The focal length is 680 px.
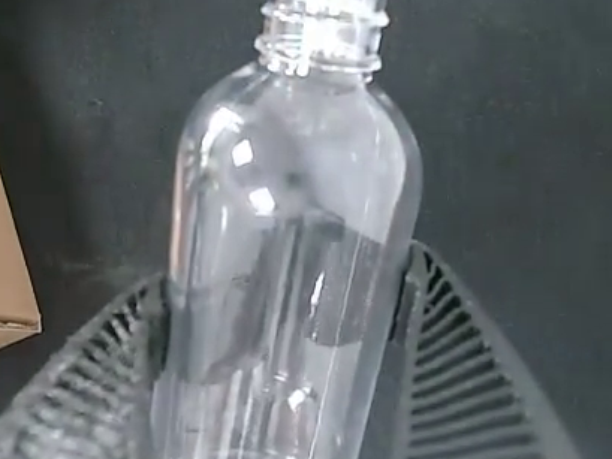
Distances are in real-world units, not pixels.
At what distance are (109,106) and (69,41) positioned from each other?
0.04 metres

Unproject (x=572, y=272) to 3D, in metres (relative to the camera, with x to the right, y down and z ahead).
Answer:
(0.102, 0.016, 0.263)

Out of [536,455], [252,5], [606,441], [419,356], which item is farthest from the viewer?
[252,5]

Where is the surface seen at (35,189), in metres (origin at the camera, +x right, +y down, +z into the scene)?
(-0.117, -0.018, 0.292)

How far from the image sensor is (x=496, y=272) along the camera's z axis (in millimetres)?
266

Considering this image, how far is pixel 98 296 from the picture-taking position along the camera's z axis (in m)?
0.28

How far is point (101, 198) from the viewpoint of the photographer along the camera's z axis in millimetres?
288

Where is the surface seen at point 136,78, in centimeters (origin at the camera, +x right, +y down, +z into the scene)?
(-7.5, -6.7, 29.5)

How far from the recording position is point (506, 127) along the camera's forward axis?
0.901 ft

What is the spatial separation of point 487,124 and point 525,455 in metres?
0.19

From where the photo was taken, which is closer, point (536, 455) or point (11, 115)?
point (536, 455)

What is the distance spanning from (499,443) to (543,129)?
19.3 centimetres

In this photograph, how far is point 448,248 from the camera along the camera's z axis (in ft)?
0.89

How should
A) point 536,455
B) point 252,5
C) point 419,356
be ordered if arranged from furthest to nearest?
point 252,5, point 419,356, point 536,455

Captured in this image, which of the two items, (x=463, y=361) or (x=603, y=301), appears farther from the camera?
(x=603, y=301)

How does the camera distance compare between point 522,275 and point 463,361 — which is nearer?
point 463,361

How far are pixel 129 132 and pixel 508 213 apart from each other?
162 millimetres

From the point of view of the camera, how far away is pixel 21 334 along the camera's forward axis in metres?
0.28

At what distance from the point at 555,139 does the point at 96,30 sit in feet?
0.67

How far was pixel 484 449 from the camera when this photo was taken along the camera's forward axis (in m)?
0.11

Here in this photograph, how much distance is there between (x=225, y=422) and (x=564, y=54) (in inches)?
8.33

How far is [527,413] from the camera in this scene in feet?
0.36

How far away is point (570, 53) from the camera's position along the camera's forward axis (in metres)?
0.28
